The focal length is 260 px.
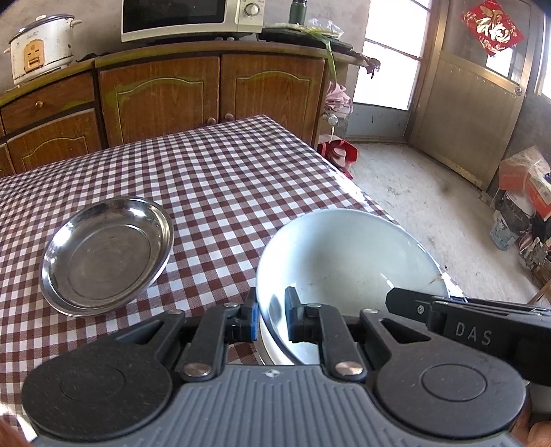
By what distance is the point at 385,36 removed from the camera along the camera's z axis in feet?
4.42

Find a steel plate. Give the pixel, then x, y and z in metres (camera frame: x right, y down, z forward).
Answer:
(106, 254), at (-0.240, 0.030, 0.311)

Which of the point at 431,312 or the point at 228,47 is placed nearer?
the point at 431,312

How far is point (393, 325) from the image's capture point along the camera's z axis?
83mm

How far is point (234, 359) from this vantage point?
0.24 meters

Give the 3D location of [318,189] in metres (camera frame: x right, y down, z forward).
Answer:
(0.082, -0.084, 0.472)

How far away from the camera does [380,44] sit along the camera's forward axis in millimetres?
1387

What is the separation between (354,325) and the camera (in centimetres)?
9.1

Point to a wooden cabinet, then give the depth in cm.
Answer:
(206,89), 68.9 cm

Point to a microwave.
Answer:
(193, 17)

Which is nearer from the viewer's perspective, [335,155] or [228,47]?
[228,47]

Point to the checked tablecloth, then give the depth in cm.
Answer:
(223, 172), 50.1 cm

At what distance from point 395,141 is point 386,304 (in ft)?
7.63

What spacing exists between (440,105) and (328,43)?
1644mm

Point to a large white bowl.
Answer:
[348,261]

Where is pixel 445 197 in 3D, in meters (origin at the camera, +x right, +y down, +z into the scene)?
(1.164, -0.252, 1.450)

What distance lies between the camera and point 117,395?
0.04 metres

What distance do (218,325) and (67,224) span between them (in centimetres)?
38.2

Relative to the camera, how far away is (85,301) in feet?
0.82

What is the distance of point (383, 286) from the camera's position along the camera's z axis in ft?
0.58

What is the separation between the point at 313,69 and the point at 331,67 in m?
0.07

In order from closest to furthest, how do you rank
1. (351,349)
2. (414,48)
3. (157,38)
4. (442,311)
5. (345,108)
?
1. (351,349)
2. (442,311)
3. (157,38)
4. (345,108)
5. (414,48)
